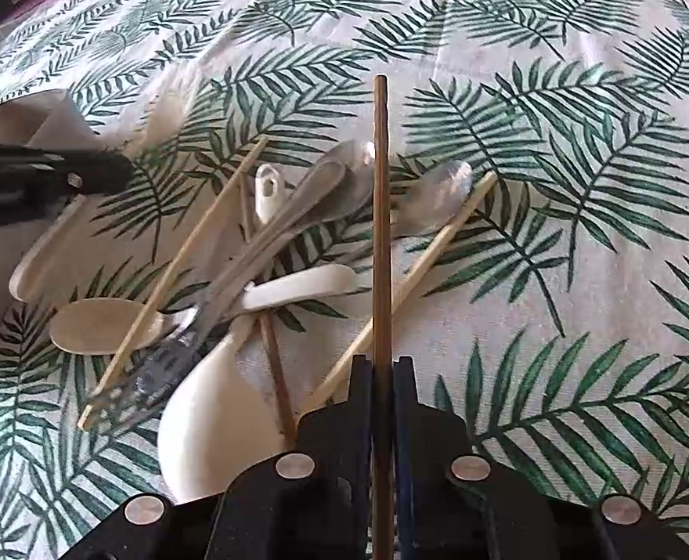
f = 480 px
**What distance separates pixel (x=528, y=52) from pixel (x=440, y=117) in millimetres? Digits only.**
100

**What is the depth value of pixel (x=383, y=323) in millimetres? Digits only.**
138

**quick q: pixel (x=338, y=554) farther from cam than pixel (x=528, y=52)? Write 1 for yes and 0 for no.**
0

